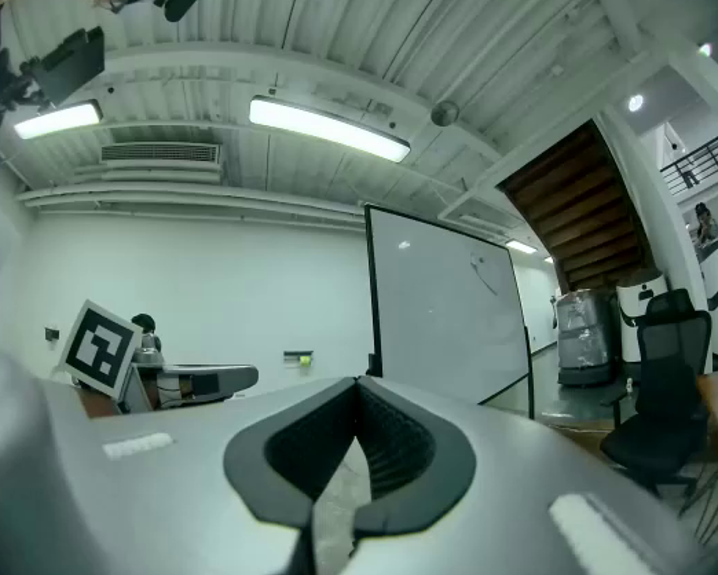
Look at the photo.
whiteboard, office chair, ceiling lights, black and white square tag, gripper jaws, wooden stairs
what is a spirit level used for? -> it's used to check whether a surface is perfectly horizontal or vertical.
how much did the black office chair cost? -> i can't tell its price from a photo.
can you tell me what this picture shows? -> it's a wide-angle view past a gripper's dark jaws into a white-walled room with a big board on a stand, a black office chair and long ceiling lights.
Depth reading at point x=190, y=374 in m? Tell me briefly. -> About 0.15 metres.
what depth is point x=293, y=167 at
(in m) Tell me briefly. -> Somewhere near 1.89 metres.
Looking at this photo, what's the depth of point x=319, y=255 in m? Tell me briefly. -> It's about 2.42 metres away.
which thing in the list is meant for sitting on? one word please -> chair
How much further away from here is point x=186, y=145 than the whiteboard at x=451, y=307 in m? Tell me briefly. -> It's 0.38 metres farther away.
